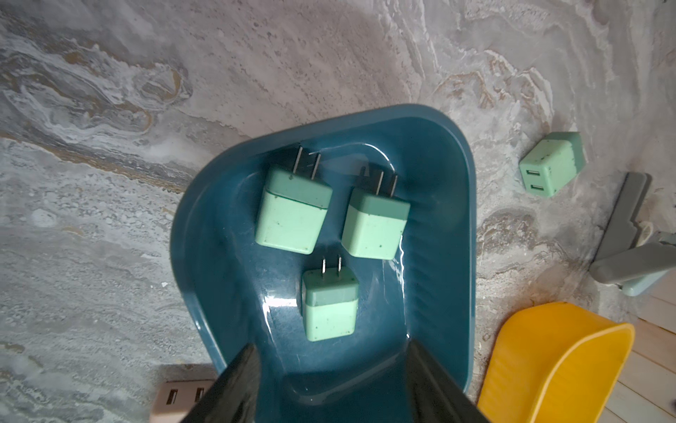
Prompt: Looking at the image, is the teal tray seen at column 439, row 256 situated on the gripper's left or right?
Response: right

